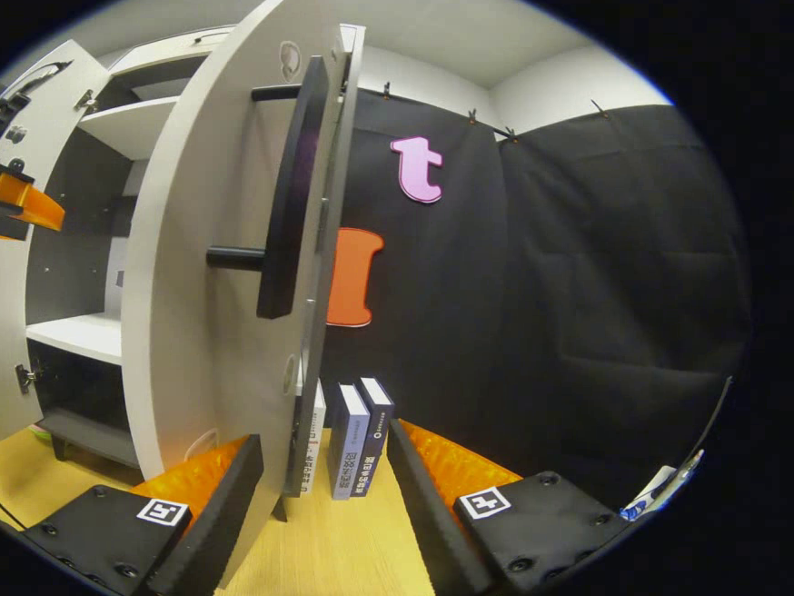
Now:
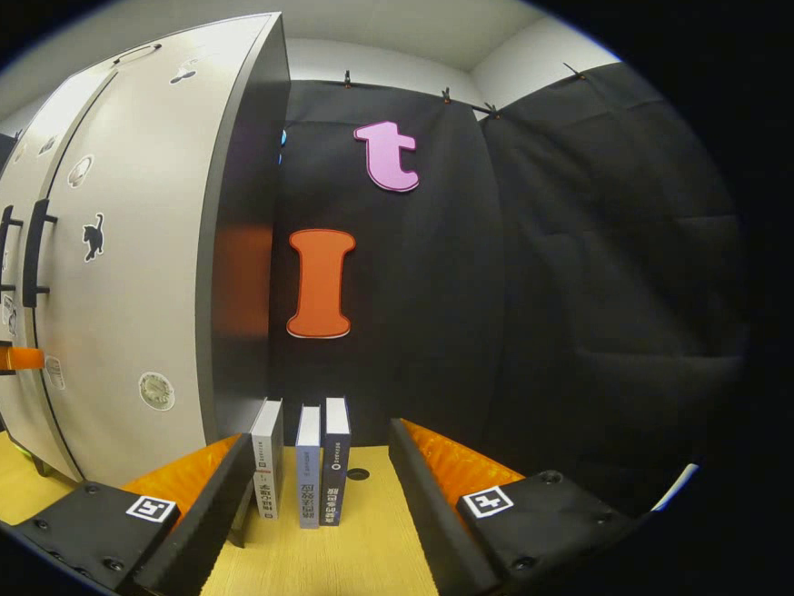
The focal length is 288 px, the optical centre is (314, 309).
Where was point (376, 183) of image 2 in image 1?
[405, 192]
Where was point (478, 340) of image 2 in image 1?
[476, 337]
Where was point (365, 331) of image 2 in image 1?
[382, 323]
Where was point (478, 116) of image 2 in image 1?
[497, 138]
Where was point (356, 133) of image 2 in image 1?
[392, 144]
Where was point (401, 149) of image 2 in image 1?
[430, 164]
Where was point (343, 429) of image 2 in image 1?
[385, 401]
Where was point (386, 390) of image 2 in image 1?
[396, 377]
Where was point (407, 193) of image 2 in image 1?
[430, 205]
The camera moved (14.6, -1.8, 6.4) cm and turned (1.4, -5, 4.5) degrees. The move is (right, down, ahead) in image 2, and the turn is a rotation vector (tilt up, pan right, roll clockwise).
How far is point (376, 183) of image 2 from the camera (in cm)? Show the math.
Same point in image 1: (405, 192)
Lens distortion: too large to triangulate
Depth by eye ≈ 72.5 cm
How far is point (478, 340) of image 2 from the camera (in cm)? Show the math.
Same point in image 1: (476, 337)
Lens distortion: too large to triangulate
Depth by eye ≈ 73.2 cm
